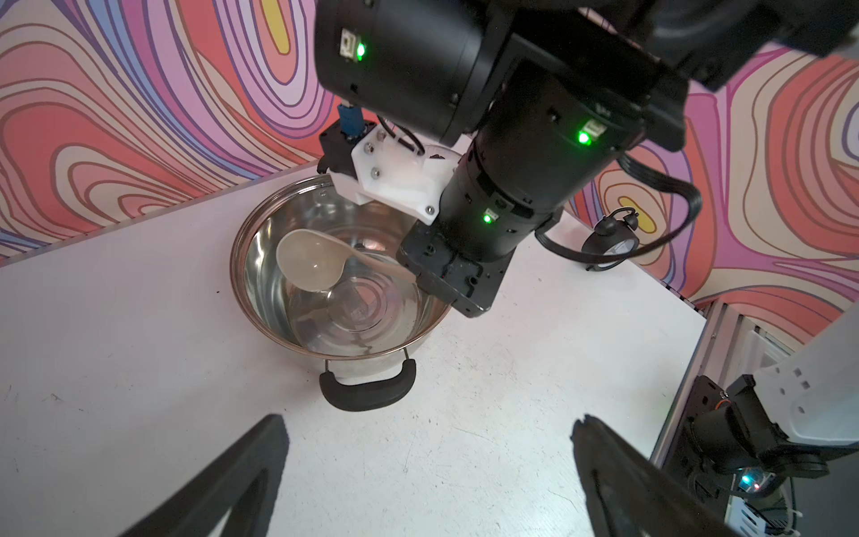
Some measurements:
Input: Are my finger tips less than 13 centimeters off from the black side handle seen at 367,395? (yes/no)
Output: no
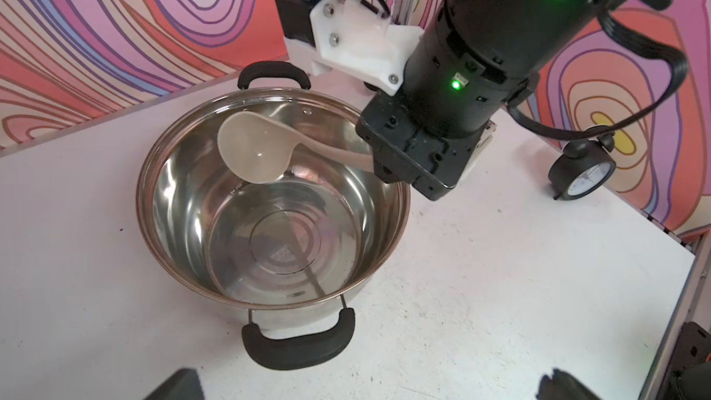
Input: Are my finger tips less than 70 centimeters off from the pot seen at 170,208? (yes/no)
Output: yes
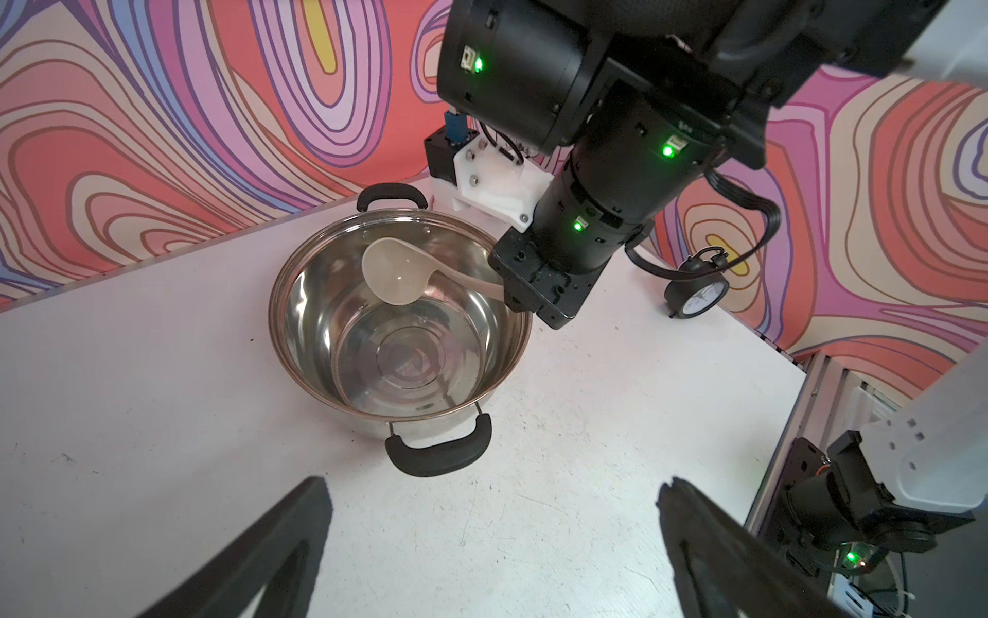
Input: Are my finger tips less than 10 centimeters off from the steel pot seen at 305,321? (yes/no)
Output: no
